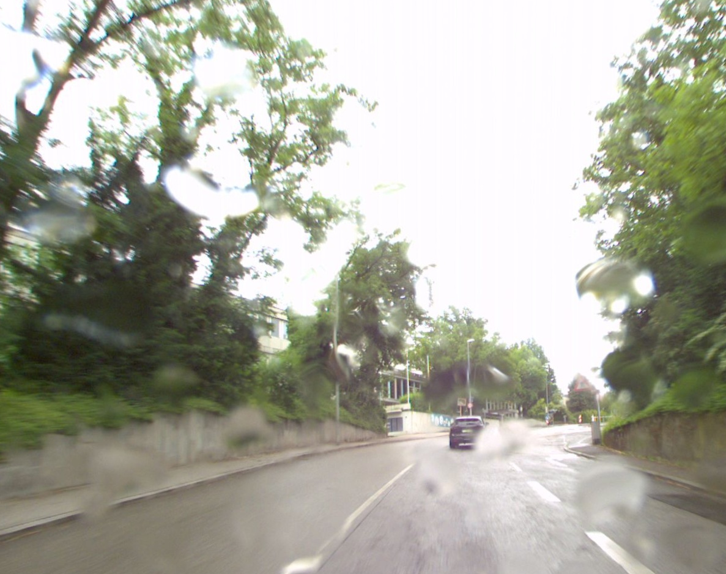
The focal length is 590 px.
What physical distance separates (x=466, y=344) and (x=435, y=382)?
635cm

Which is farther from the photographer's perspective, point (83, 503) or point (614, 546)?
point (83, 503)

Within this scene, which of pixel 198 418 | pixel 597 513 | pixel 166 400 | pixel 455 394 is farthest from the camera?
pixel 455 394

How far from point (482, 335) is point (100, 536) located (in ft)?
229

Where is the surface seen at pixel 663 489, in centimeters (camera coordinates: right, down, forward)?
(605, 391, 1070)

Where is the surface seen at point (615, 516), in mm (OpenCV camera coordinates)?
(3758, 3307, 7963)

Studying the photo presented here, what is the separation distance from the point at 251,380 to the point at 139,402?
24.4 ft

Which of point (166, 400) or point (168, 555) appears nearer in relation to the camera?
point (168, 555)

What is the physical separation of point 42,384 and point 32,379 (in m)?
0.70

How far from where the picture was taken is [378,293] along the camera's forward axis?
3404 cm

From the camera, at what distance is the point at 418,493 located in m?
11.2

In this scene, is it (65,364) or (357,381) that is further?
(357,381)

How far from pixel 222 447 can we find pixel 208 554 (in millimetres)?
14994

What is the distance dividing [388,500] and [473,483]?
2949mm

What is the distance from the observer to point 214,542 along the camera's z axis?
289 inches

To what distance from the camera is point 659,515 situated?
7.86 m

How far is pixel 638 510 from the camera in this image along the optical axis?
27.5 ft

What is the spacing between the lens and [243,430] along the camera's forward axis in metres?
23.1

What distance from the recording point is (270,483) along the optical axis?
547 inches

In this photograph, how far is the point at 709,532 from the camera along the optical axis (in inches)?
258

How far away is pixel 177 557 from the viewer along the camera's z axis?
6478 mm

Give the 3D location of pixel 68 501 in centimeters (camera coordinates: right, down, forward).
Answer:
(-520, 382, 1092)

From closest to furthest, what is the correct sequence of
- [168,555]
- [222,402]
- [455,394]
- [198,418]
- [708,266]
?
[168,555]
[708,266]
[198,418]
[222,402]
[455,394]
